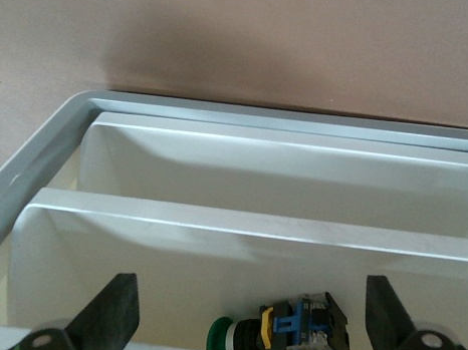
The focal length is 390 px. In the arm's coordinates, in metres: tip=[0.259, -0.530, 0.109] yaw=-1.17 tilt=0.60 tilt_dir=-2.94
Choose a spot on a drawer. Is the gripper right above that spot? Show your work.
Drawer: at (283, 236)
Where the gripper would land: (261, 247)
Offset right in the picture ≈ 0.011 m
Offset up in the picture ≈ 0.011 m
Picture right, in the arm's axes = (cos(yaw), sin(yaw)) = (cos(-1.17), sin(-1.17)) = (0.390, -0.921)
Picture up, in the arm's axes = (-sin(yaw), cos(yaw)) = (0.921, 0.390)
Move = offset right × picture right + offset up × picture up = 0.011 × (0.390, -0.921) + 0.011 × (0.921, 0.390) = (0.014, -0.006) m
New position = tip + move = (0.259, -0.530) + (0.014, -0.006) = (0.273, -0.536) m
Distance to move = √(0.014² + (-0.006)²) = 0.015 m
Lined up (within 0.02 m)? 0.015 < 0.02, so yes
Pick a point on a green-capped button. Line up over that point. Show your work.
Green-capped button: at (287, 330)
Where the gripper would land: (261, 247)
Offset right in the picture ≈ 0.013 m
Offset up in the picture ≈ -0.056 m
Picture right, in the arm's axes = (cos(yaw), sin(yaw)) = (cos(-1.17), sin(-1.17)) = (0.390, -0.921)
Picture up, in the arm's axes = (-sin(yaw), cos(yaw)) = (0.921, 0.390)
Move = offset right × picture right + offset up × picture up = 0.013 × (0.390, -0.921) + (-0.056) × (0.921, 0.390) = (-0.047, -0.034) m
New position = tip + move = (0.259, -0.530) + (-0.047, -0.034) = (0.212, -0.564) m
Distance to move = √((-0.047)² + (-0.034)²) = 0.058 m
Lined up to begin with (within 0.02 m)? 0.058 ≥ 0.02, so no
